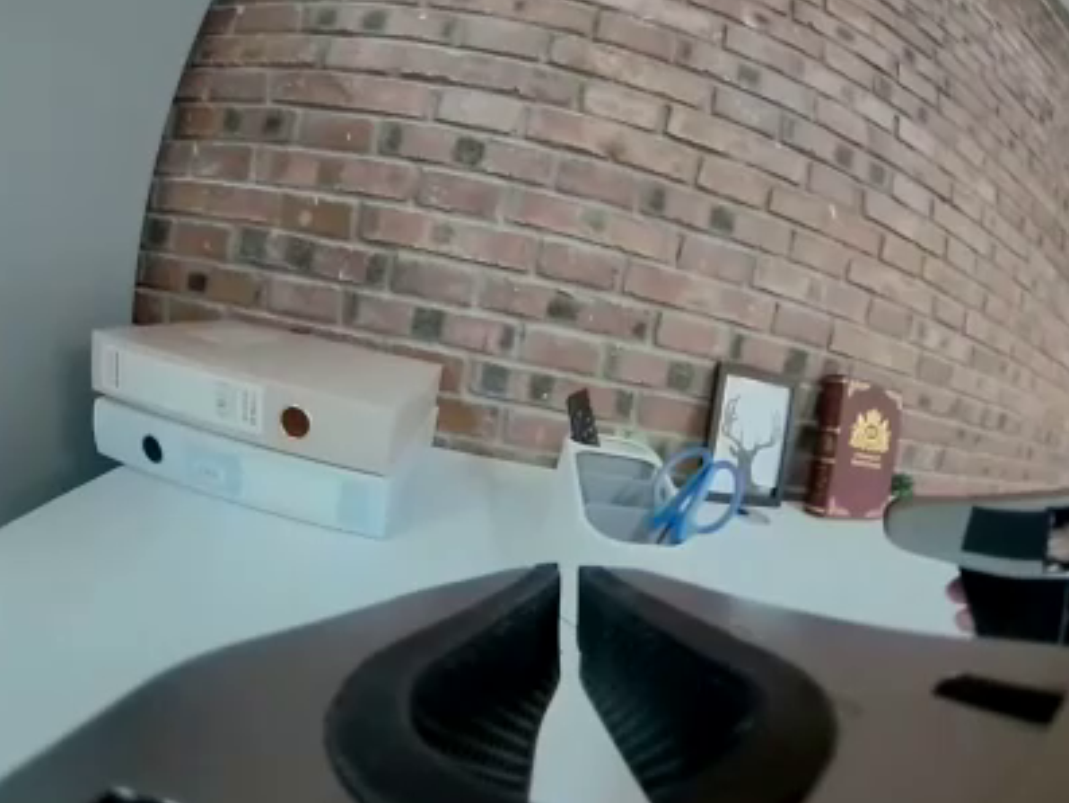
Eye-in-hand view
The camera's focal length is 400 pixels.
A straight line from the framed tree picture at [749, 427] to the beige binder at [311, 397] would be 56.6 cm long.
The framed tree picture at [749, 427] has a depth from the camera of 58.4 cm.
